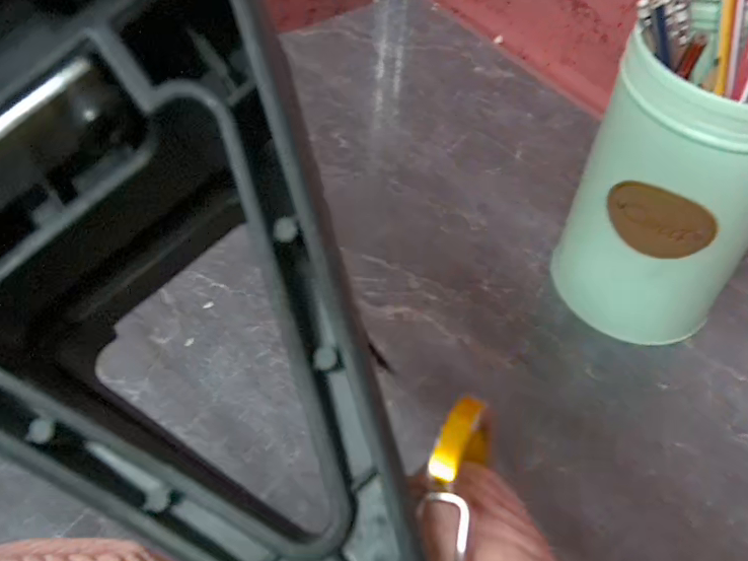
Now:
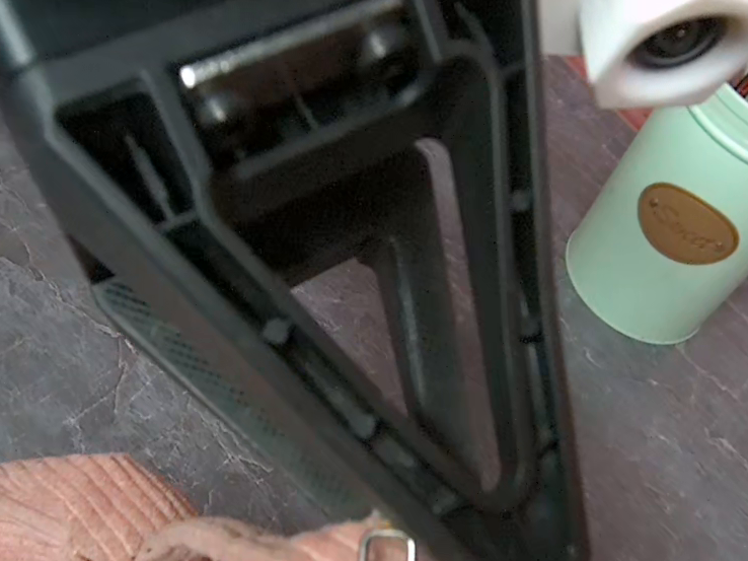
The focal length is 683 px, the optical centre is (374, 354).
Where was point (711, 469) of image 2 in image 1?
[738, 469]
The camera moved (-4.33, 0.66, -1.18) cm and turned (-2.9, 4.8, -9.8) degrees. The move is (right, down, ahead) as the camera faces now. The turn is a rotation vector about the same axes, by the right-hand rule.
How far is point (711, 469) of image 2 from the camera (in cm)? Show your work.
Match in image 1: (738, 469)
Lens distortion: small, but non-square pixels can throw off triangulation
Depth ≈ 40.8 cm
